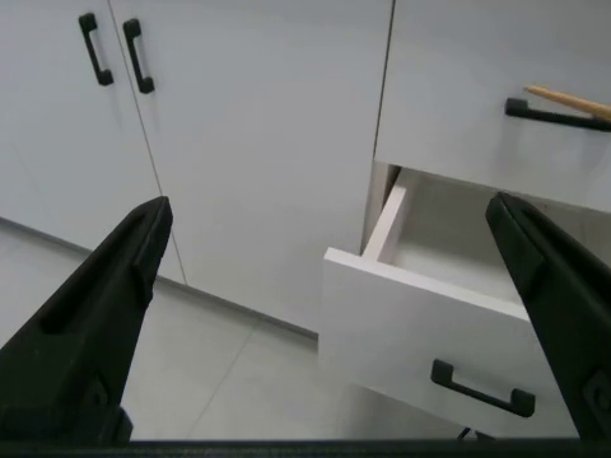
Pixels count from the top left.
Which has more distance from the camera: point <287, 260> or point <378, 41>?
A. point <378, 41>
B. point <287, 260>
B. point <287, 260>
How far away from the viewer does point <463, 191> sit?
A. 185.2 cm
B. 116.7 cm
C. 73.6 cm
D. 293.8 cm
C. 73.6 cm
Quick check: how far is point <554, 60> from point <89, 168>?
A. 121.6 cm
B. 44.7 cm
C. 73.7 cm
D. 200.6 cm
C. 73.7 cm
